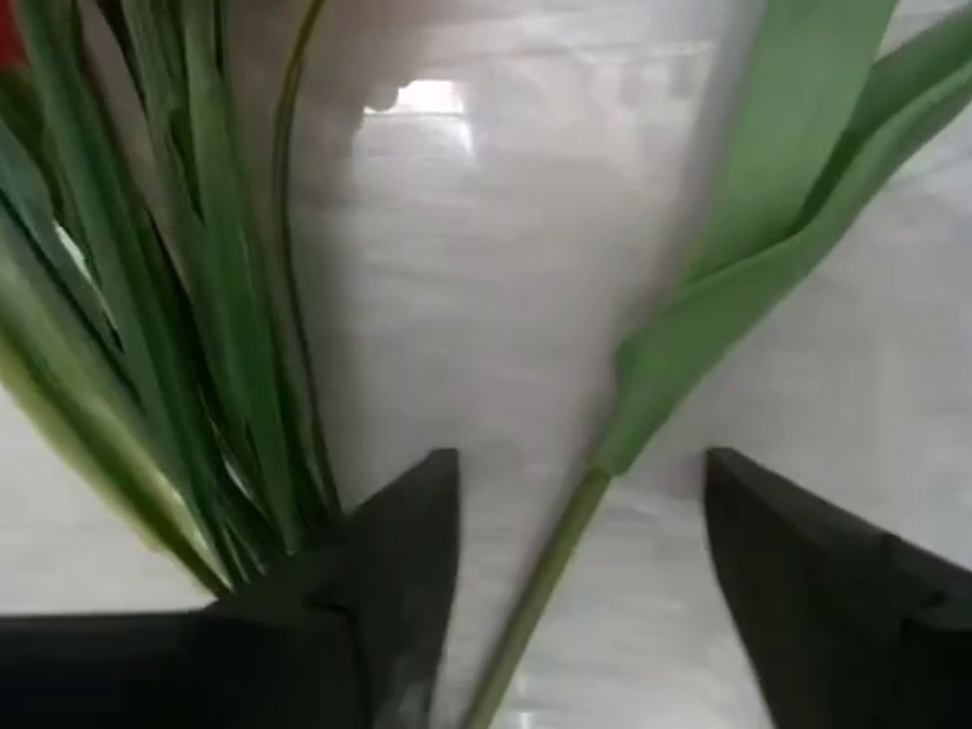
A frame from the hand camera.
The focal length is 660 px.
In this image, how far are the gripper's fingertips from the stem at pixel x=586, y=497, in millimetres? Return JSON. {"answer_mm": 3}
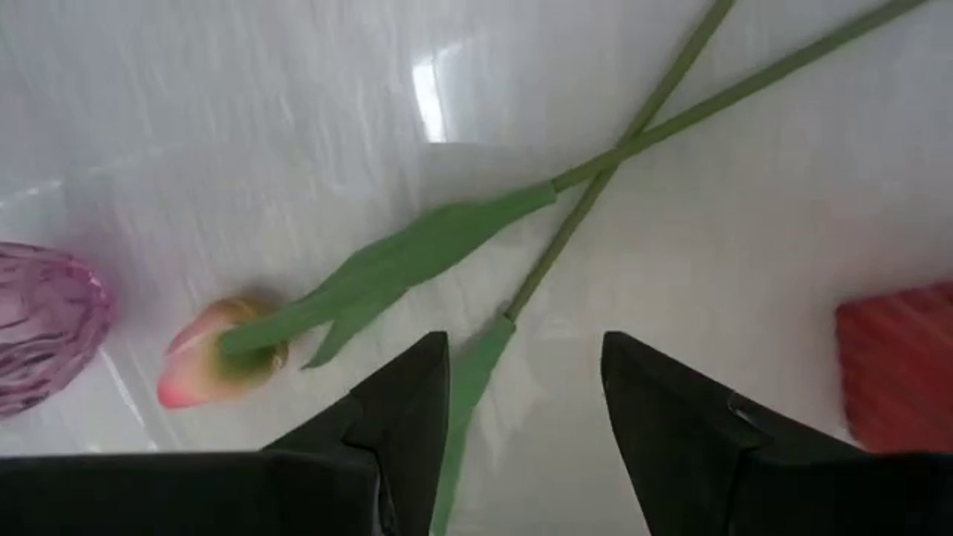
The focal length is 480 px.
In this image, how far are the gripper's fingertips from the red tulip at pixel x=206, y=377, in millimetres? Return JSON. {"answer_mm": 103}
